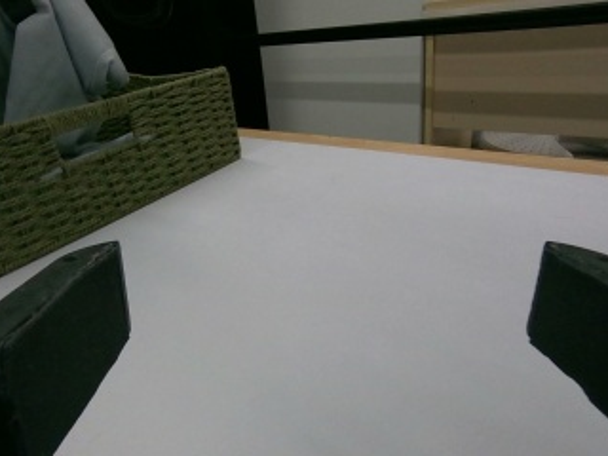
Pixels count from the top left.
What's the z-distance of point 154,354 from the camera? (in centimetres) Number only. 25.1
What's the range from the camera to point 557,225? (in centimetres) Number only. 32.9
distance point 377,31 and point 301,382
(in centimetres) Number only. 119.1
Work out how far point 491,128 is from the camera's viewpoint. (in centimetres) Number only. 145.5
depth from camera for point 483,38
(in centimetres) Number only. 132.9
